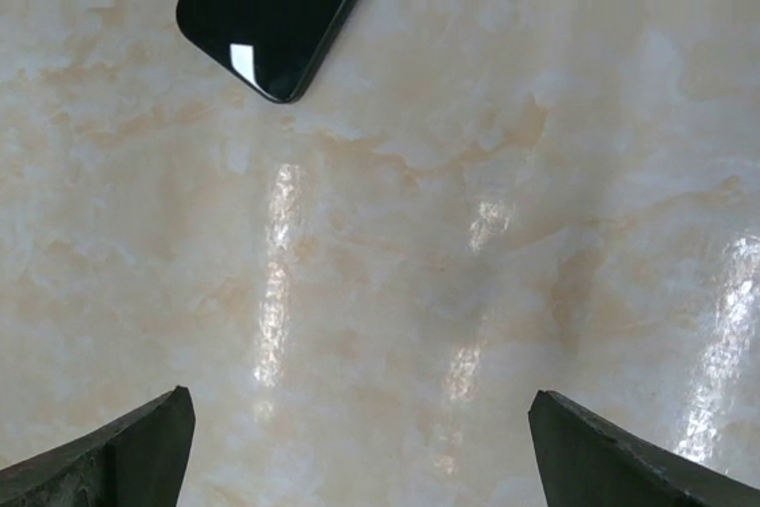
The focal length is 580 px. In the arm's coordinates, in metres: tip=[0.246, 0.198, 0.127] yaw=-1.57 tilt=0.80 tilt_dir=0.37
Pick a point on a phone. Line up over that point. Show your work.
Phone: at (265, 36)
Where the gripper would land: (457, 336)
Gap right in the image ≈ -0.085 m
Gap up in the image ≈ 0.132 m
Image right, in the arm's axes = (cos(yaw), sin(yaw)) = (cos(-1.57), sin(-1.57)) = (0.001, -1.000)
Image up, in the arm's axes = (-sin(yaw), cos(yaw)) = (1.000, 0.001)
Move = gap right × image right + gap up × image up = -0.085 × (0.001, -1.000) + 0.132 × (1.000, 0.001) = (0.132, 0.085) m
New position = tip + move = (0.246, 0.198) + (0.132, 0.085) = (0.378, 0.283) m
Length of the move = √(0.132² + 0.085²) = 0.157 m
Lined up before moving (within 0.02 m)? 0.157 ≥ 0.02, so no
